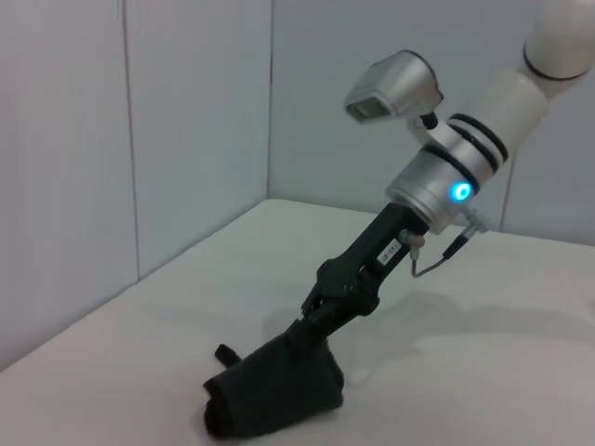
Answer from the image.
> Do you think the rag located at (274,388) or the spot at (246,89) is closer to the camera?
The rag located at (274,388), it seems.
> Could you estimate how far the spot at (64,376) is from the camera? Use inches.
19.4 inches from the camera.
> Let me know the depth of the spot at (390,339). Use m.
It's about 0.577 meters away.
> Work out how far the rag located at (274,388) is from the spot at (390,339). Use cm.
roughly 18.2 centimeters
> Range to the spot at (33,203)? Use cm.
The depth is 50.0 centimeters.
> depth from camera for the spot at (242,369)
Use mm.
Looks like 440 millimeters.
